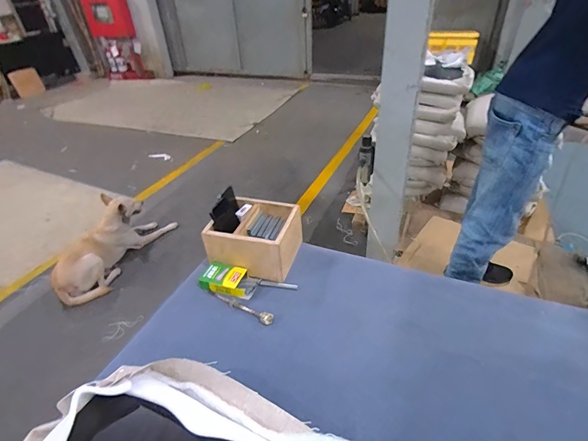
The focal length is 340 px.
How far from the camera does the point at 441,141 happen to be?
193.0cm

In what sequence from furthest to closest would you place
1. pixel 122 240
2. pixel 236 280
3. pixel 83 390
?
pixel 122 240 → pixel 236 280 → pixel 83 390

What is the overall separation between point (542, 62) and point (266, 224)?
889 millimetres

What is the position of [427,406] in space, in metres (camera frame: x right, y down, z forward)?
(0.250, 0.349, 0.640)

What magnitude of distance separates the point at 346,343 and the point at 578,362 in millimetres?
464

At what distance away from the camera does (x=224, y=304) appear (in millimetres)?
863

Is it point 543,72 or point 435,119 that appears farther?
point 435,119

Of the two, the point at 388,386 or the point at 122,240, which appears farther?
the point at 122,240

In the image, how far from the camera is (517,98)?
1006mm

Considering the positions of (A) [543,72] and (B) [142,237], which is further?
(B) [142,237]

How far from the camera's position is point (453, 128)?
1888mm

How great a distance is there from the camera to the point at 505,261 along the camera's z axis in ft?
5.248

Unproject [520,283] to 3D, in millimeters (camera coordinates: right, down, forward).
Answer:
(986, 275, 1486)

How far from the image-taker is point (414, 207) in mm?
2134

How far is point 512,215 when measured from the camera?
109.1 centimetres

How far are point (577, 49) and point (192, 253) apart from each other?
2201mm

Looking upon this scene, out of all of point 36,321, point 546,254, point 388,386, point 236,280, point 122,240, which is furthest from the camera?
point 122,240

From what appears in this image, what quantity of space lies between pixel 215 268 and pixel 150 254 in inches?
62.86

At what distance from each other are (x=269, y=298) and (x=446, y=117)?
1569 millimetres

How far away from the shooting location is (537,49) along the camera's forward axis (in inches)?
37.98

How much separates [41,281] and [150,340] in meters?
1.741

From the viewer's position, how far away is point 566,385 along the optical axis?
66.1cm

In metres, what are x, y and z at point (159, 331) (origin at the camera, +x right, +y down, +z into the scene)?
(-0.326, 0.271, 0.829)
